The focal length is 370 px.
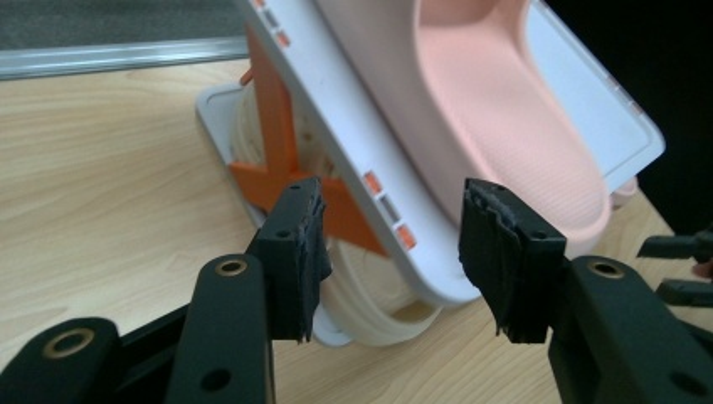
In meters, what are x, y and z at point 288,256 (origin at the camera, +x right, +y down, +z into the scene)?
(-0.014, 0.011, 0.074)

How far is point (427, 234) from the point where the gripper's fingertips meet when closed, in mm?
50

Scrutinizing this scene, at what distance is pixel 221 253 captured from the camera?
288 millimetres

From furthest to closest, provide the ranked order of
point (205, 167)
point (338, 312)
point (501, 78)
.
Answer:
point (205, 167) → point (338, 312) → point (501, 78)

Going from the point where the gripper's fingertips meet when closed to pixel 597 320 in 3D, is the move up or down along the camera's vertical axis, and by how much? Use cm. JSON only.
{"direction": "down", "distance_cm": 1.7}

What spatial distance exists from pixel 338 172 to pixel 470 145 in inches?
2.24

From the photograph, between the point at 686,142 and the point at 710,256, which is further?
the point at 686,142

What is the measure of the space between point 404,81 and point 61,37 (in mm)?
1311

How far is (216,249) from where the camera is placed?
287 mm

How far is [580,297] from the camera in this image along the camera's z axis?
0.065 meters

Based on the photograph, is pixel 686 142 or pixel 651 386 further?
pixel 686 142

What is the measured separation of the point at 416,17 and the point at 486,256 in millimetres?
106

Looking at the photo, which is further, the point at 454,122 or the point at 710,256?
the point at 710,256

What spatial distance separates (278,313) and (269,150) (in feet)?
0.515

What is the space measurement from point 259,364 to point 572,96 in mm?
272

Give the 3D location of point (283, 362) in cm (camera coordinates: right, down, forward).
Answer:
(-5.4, 11.8, 26.8)

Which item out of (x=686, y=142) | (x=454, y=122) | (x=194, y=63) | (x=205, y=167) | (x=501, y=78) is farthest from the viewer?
(x=686, y=142)

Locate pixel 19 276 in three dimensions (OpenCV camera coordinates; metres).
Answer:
(-0.220, 0.049, 0.237)

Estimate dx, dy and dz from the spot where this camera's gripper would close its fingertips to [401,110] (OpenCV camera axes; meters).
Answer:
(0.010, -0.043, 0.050)

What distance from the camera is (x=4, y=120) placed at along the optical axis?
276 mm

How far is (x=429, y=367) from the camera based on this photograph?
0.306 m

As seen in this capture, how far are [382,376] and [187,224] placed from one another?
0.196 meters

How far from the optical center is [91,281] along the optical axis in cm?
24.9

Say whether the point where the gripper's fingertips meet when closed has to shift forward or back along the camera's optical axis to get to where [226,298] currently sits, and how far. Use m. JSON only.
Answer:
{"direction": "back", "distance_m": 0.049}

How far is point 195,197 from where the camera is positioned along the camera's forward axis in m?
0.301

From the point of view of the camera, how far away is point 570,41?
28.2 cm

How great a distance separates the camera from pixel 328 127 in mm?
160
